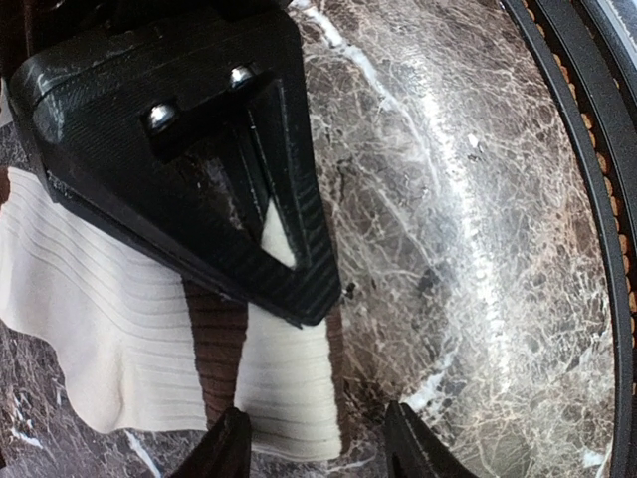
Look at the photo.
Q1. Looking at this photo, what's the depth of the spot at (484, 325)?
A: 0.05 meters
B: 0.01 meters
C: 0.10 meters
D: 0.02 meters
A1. C

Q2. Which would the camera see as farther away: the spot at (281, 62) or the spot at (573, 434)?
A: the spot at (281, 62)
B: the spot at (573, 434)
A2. B

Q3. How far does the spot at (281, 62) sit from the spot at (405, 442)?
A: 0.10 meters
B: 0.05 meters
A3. A

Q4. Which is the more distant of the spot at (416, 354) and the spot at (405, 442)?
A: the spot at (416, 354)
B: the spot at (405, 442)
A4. A

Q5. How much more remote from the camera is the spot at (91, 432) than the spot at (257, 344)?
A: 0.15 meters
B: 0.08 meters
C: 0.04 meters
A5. C

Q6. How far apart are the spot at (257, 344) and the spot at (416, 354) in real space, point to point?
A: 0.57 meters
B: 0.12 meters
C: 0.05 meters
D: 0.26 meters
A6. C

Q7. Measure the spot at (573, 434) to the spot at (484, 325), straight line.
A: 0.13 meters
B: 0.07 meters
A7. B

